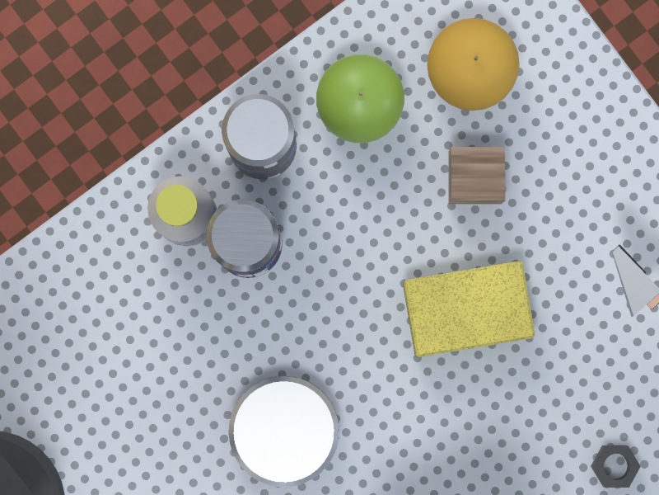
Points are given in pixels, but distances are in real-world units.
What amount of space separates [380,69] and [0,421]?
0.404 m

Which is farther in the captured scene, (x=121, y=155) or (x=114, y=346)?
(x=121, y=155)

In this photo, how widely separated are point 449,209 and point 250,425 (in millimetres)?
231

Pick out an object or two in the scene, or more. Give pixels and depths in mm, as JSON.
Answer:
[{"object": "can", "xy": [283, 431], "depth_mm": 1805}]

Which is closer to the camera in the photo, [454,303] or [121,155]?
[454,303]

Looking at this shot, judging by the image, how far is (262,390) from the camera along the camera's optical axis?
180.7 cm

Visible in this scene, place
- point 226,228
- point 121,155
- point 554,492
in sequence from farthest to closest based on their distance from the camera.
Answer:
point 121,155, point 554,492, point 226,228

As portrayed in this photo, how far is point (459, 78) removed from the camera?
179.2 cm

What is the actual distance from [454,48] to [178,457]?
1.259ft

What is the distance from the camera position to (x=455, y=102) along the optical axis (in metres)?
1.809

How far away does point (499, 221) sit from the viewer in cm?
184.8

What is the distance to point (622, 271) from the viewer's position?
172.3cm

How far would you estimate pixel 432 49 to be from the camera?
181.1 centimetres

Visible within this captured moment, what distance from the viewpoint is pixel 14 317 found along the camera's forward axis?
6.051 ft

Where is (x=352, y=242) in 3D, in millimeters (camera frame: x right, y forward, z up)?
(18, 1847, 4)

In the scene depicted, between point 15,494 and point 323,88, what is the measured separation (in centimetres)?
40.0

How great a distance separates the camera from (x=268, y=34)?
2617 mm

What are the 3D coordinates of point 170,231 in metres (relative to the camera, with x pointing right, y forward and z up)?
(-0.118, 1.746, 0.012)
